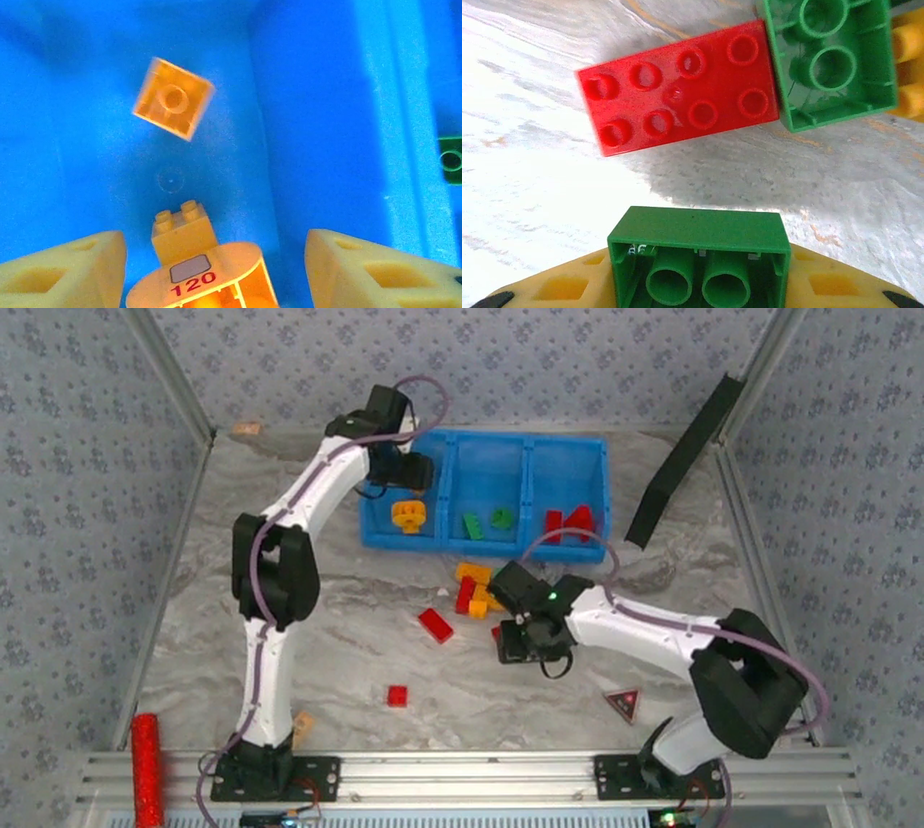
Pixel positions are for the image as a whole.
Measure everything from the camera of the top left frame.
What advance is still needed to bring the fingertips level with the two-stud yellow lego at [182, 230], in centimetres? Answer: about 5.6 cm
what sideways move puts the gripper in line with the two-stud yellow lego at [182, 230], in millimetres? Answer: 16 mm left
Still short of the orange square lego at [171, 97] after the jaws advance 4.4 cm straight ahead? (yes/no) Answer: yes
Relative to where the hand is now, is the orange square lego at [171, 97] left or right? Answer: left
